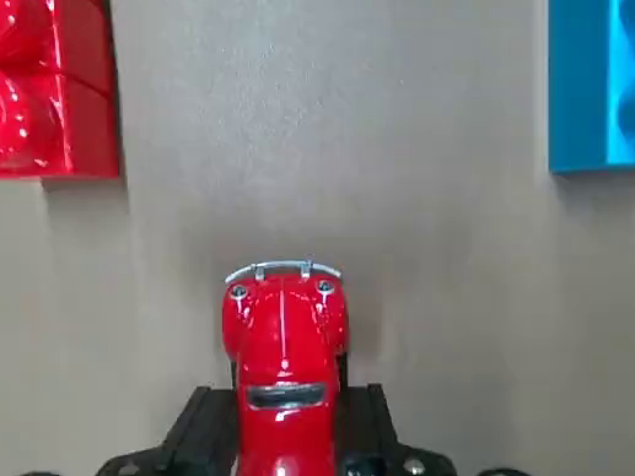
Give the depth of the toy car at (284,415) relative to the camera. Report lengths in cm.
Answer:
13.0 centimeters
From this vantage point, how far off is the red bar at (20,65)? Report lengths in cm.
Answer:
14.2 centimeters
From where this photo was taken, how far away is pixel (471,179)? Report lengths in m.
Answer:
0.187 meters
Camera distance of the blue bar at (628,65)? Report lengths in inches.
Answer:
5.7 inches
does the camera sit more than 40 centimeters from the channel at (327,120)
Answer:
no
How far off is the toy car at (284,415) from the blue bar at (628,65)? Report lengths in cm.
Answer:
14.7 centimeters
